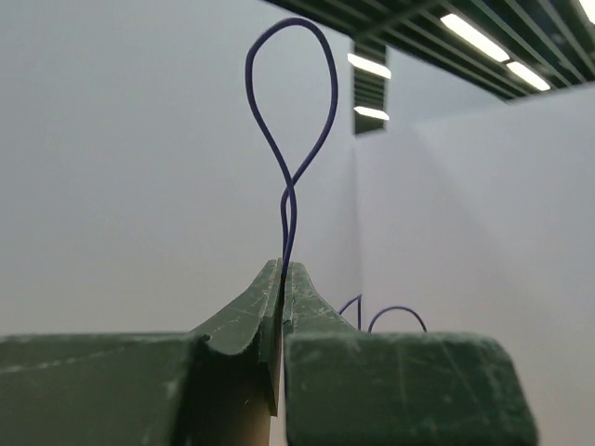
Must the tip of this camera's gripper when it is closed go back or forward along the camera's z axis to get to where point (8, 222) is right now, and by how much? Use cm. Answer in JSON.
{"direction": "forward", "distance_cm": 26.5}

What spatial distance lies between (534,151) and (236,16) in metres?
0.62

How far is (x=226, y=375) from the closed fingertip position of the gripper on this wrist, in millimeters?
104

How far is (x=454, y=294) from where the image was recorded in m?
0.83

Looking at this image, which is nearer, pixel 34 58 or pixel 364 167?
pixel 34 58

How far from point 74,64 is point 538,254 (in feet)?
2.79

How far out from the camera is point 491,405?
0.097 feet

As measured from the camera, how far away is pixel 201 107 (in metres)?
0.57

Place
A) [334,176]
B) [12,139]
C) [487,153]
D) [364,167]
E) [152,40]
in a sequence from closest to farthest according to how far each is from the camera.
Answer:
[12,139]
[152,40]
[487,153]
[334,176]
[364,167]

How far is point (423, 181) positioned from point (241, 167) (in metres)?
0.46

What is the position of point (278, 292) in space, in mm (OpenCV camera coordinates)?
(-6, 19, 108)

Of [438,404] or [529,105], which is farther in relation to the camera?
[529,105]

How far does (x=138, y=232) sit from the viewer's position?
0.52 metres

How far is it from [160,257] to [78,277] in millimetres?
110

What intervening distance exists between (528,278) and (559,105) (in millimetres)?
344

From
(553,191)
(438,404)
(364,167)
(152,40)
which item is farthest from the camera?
(364,167)

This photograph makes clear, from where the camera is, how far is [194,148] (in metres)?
0.57

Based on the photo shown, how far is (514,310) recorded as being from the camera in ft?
2.49

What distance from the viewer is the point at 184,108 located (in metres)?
0.56

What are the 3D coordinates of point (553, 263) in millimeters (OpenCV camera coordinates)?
(501, 70, 712)

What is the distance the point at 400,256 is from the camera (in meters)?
0.91

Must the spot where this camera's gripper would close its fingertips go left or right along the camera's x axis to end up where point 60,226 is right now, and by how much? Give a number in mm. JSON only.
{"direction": "left", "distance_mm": 294}

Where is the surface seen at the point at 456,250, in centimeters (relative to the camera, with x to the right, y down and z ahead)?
(35.7, 5.0, 82.6)

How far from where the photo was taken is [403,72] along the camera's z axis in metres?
1.00

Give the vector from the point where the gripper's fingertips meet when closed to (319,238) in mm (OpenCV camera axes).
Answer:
(51, 7, 705)

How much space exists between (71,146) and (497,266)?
80.3 centimetres

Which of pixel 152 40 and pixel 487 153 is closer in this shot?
pixel 152 40
